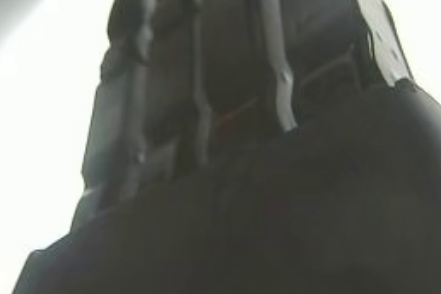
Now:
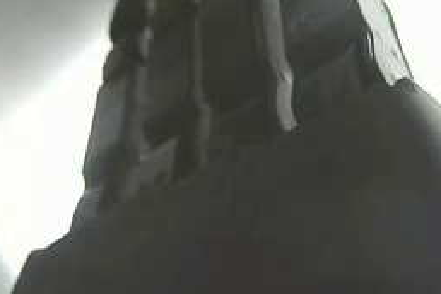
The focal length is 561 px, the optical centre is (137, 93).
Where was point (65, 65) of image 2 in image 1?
out of view
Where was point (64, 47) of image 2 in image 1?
out of view
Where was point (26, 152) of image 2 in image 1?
out of view
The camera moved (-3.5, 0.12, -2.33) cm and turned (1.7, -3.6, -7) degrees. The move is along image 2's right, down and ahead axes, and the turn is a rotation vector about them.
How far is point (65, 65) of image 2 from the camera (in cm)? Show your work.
Match in image 1: out of view, so can't triangulate
Depth by eye: about 49.8 cm
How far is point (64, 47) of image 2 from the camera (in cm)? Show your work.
Match in image 1: out of view, so can't triangulate
Depth by eye: about 49.2 cm
